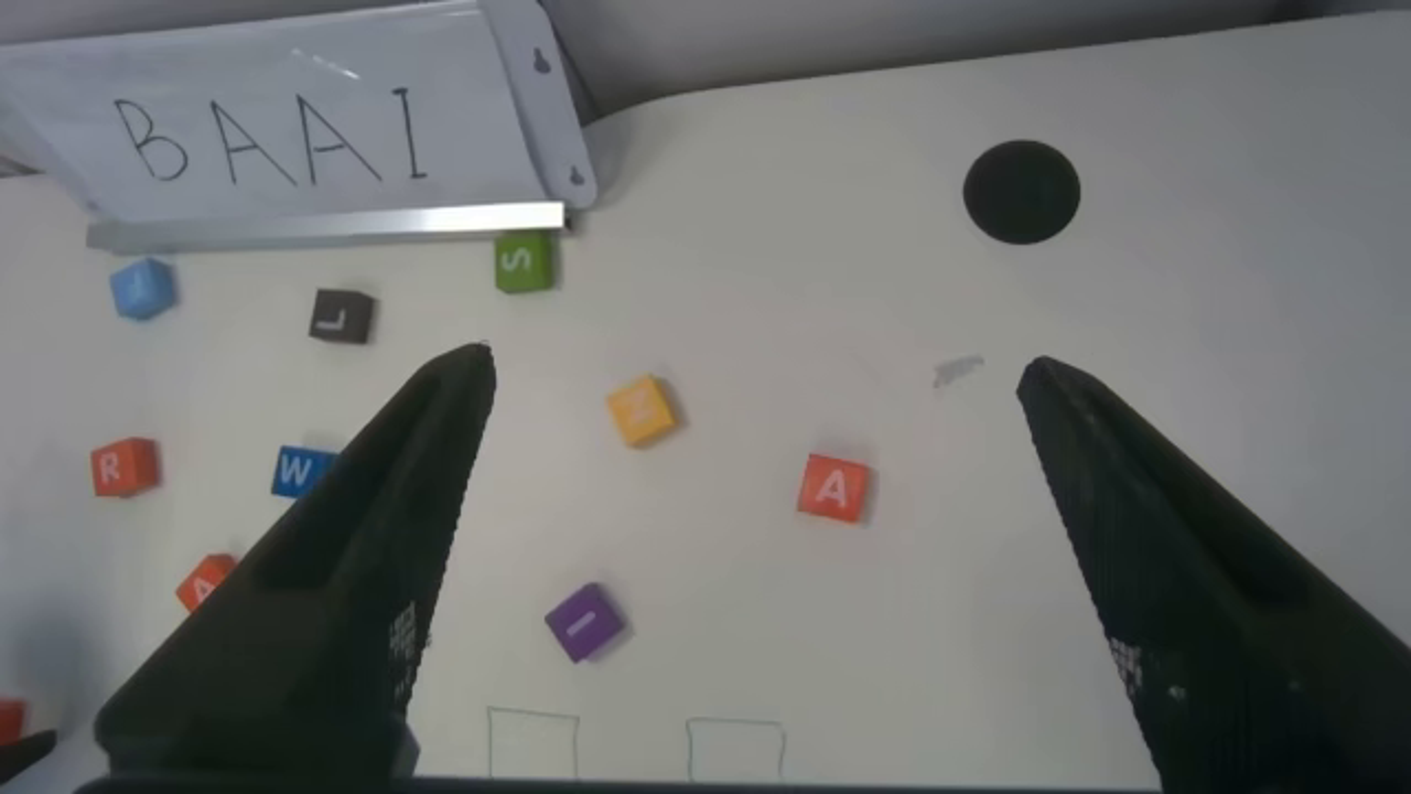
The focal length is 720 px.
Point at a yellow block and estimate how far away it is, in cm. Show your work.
Position in the image: (640, 413)
Edges: (629, 386), (654, 437)
Span in pixels = sqrt((654 - 629)^2 + (437 - 386)^2) = 57 px
Real span ≈ 3.1 cm
Depth = focal length * real span / span in pixels = 720 * 3.1 / 57 = 39.2 cm
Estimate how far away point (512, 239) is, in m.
0.413
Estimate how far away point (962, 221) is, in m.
0.386
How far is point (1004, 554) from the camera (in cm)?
35.7
